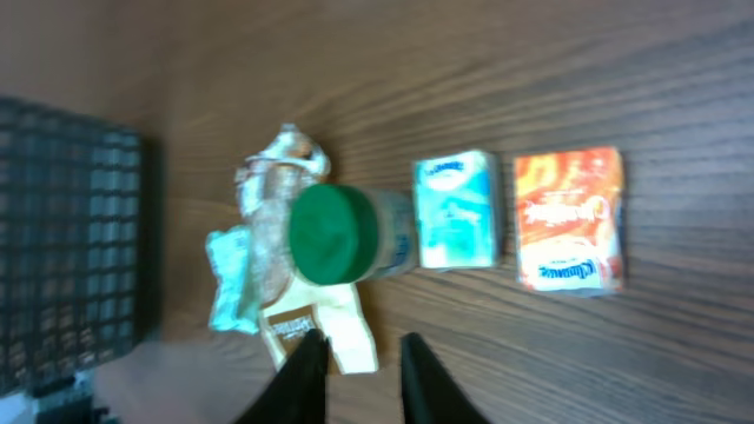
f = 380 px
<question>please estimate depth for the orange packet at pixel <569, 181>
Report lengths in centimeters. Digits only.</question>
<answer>20.0</answer>
